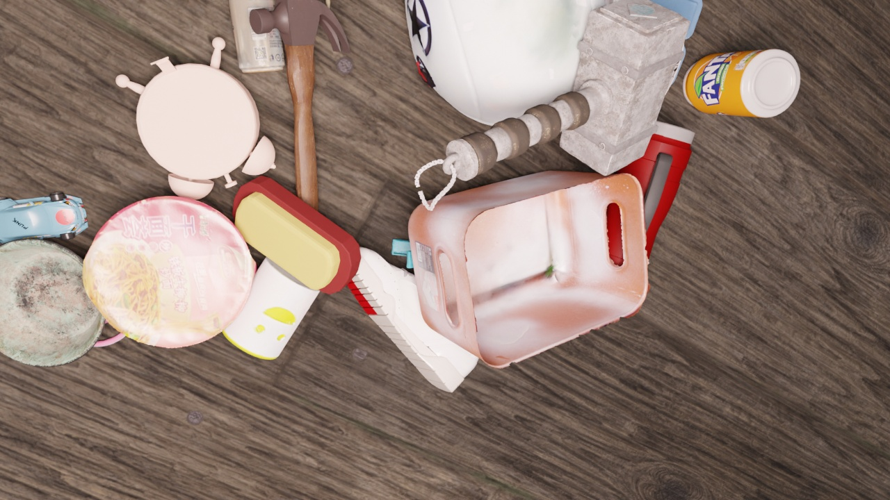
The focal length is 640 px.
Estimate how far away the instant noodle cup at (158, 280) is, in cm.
76.9
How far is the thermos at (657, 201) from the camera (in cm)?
84.9
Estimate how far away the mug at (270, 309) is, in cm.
80.7
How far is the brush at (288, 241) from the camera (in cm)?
76.8
